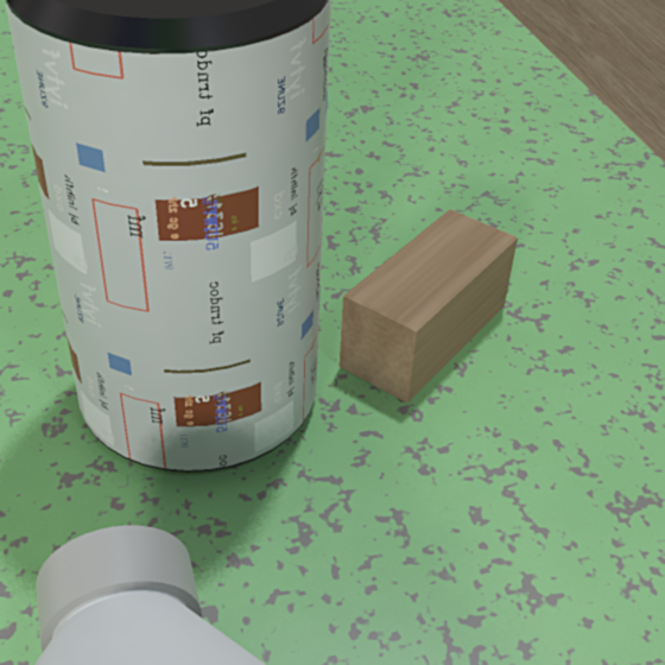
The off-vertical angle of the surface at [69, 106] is 0°.
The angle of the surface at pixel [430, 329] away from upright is 0°.
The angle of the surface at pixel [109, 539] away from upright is 90°.
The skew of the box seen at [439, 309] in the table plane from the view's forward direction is 35°.
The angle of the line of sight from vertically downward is 50°.
